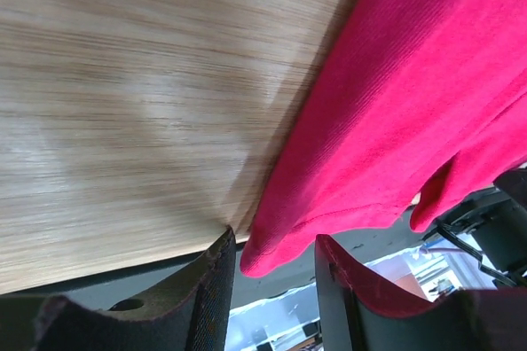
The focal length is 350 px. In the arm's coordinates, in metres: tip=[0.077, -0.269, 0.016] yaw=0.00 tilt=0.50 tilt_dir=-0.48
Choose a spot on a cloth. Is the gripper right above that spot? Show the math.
Cloth: pixel (438, 93)
Spot straight below the gripper: (276, 236)
Error right in the image ~ 0.065 m
Error up in the image ~ 0.052 m
Image right, in the arm's axes = (cos(yaw), sin(yaw)) = (cos(0.00), sin(0.00)) = (1.000, 0.000)
Image up, in the arm's axes = (-sin(yaw), cos(yaw)) = (0.000, 1.000)
Move = error right * image right + error up * image up = 0.065 * (1.000, 0.000) + 0.052 * (0.000, 1.000) = (0.065, 0.052) m
New position = tip + move = (0.077, -0.269) + (0.065, 0.052) = (0.142, -0.217) m
Length of the move = sqrt(0.065**2 + 0.052**2) = 0.083 m
Lined up (within 0.02 m)? 0.083 >= 0.02, so no
